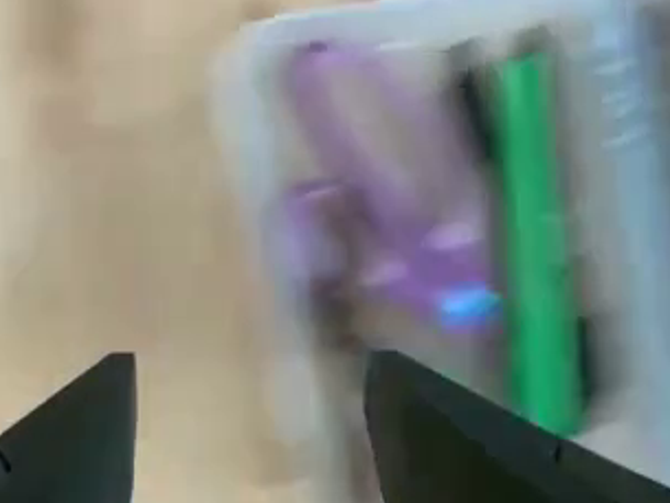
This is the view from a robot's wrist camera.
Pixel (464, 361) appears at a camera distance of 264 millimetres.
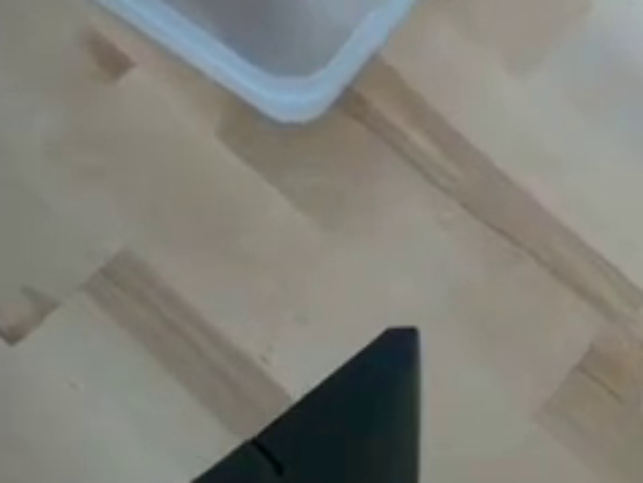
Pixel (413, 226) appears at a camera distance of 286 millimetres.
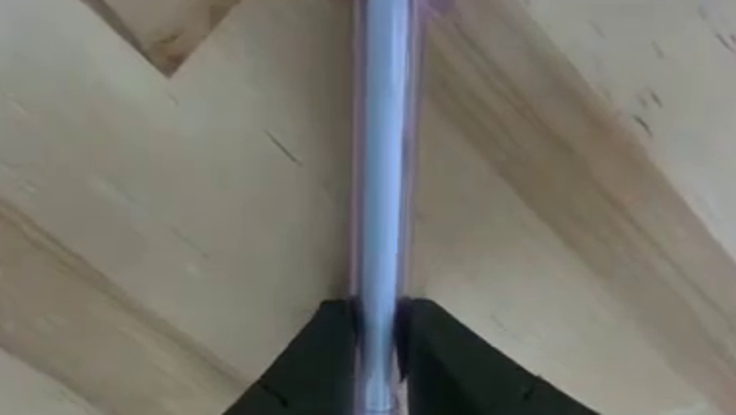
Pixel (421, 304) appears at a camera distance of 103 millimetres.
